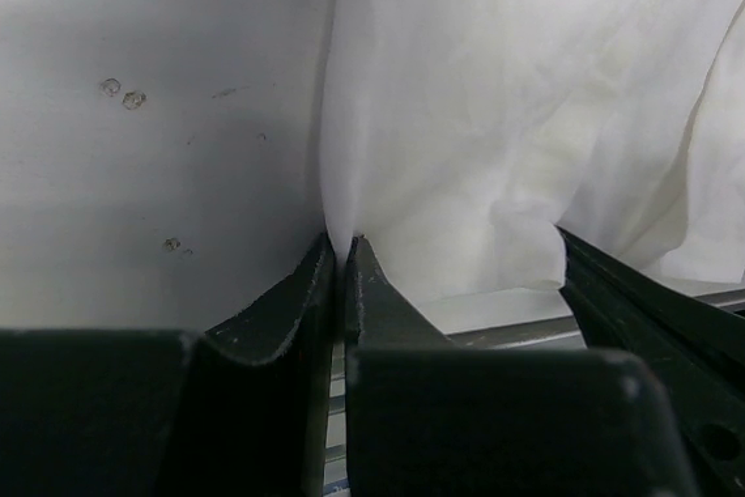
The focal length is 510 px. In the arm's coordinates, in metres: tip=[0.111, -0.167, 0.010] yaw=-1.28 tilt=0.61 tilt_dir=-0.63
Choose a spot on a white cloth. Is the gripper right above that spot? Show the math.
White cloth: pixel (533, 20)
Spot straight below the gripper: (338, 239)
Gap right in the image ≈ 0.058 m
Gap up in the image ≈ 0.059 m
Image right, in the arm's axes = (cos(yaw), sin(yaw)) = (cos(-1.28), sin(-1.28)) = (0.287, -0.958)
Image up, in the arm's axes = (-sin(yaw), cos(yaw)) = (0.958, 0.287)
Move = gap right · image right + gap up · image up = 0.058 · (0.287, -0.958) + 0.059 · (0.958, 0.287) = (0.073, -0.039) m
New position = tip + move = (0.111, -0.167) + (0.073, -0.039) = (0.184, -0.206) m
Distance to move = √(0.073² + (-0.039)²) = 0.083 m
Lined up (within 0.02 m)? 0.083 ≥ 0.02, so no
